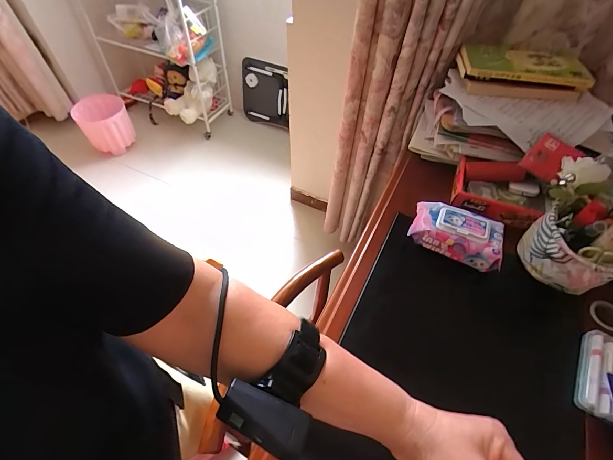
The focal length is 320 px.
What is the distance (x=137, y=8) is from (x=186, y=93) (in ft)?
1.268

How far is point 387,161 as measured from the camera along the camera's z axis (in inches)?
41.80

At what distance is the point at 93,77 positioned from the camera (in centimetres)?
162.2

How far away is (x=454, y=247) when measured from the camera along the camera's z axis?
0.602 meters

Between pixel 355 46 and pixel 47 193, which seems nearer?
pixel 47 193

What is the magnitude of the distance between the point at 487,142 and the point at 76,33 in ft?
5.928

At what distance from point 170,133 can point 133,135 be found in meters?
0.194

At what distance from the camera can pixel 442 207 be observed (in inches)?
25.15

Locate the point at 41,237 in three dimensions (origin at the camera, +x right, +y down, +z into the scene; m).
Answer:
(-0.148, 0.004, 0.179)

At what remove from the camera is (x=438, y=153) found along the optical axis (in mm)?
767

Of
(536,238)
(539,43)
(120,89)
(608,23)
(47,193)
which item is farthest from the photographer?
(120,89)

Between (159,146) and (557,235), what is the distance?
1952 mm

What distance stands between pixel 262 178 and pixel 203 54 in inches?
26.02

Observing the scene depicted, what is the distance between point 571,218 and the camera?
52.1cm

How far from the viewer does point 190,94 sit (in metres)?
1.689

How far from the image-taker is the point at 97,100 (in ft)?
5.374

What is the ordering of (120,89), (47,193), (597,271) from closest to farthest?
1. (47,193)
2. (597,271)
3. (120,89)

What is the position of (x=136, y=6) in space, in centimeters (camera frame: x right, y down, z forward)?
(-75.6, -99.5, 145.8)

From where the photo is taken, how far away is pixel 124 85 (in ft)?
5.871

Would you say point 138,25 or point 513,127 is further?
point 138,25

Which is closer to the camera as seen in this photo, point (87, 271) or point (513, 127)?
point (87, 271)

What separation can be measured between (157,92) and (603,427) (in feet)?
6.798

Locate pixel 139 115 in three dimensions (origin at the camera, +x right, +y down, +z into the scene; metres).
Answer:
(-0.946, -0.644, 1.839)
